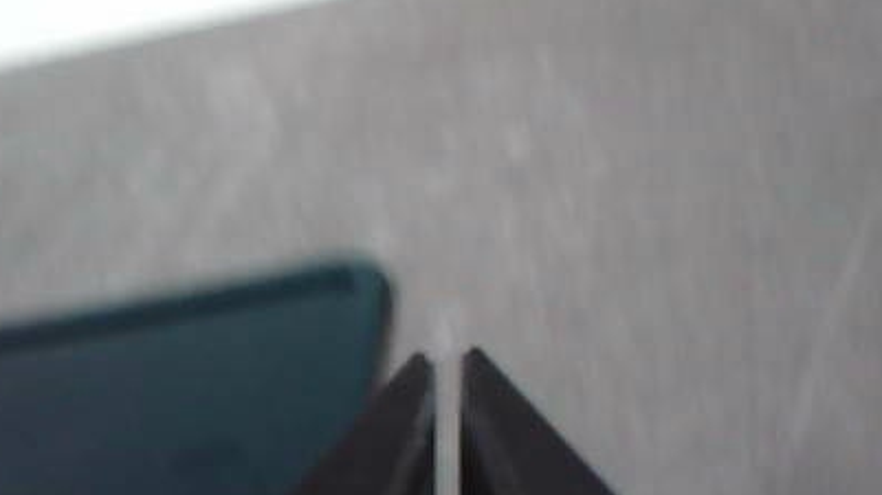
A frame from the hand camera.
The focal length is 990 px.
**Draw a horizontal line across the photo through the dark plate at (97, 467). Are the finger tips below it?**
no

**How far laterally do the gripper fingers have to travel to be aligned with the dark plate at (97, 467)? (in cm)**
12.5 cm left

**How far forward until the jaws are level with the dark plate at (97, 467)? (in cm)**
18.9 cm

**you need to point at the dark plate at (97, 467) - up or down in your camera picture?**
down

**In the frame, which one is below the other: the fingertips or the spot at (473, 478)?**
the spot at (473, 478)

